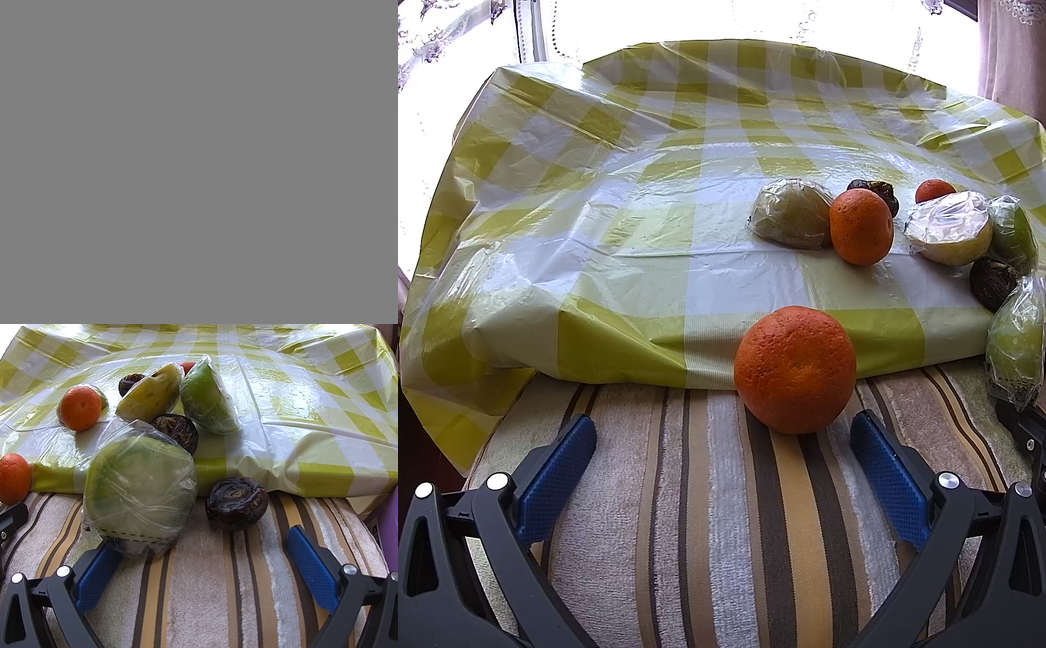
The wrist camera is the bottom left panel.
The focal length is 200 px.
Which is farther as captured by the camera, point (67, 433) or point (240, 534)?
point (67, 433)

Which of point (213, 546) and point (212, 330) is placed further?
point (212, 330)

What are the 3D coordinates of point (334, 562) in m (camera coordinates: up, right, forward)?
(-0.036, 0.061, 0.069)

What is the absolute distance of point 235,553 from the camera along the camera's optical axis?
0.100m

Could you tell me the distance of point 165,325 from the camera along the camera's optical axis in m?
0.426

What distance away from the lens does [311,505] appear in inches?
5.08

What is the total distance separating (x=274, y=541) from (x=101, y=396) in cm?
21.0

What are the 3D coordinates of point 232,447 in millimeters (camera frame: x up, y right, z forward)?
(27, 24, 136)

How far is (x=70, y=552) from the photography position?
0.095m

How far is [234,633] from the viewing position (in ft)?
0.219

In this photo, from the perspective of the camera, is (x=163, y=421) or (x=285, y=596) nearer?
(x=285, y=596)

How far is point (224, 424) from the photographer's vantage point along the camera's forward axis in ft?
0.412

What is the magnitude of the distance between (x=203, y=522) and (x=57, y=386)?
35.9 centimetres

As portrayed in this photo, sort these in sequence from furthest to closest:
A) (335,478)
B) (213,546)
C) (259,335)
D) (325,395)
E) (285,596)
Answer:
(259,335) > (325,395) > (335,478) > (213,546) > (285,596)

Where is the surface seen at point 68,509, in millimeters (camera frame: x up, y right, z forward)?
(-19, -96, 120)

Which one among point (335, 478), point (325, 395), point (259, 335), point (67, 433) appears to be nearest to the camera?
point (335, 478)

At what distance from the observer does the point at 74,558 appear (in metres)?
0.092

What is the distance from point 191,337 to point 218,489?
1.658 ft

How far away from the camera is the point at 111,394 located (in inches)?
7.98

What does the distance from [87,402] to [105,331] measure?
49.3 cm

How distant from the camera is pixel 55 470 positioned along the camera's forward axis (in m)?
0.127

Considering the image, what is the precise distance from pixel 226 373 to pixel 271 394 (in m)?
0.077

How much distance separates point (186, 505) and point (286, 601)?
2.84 inches
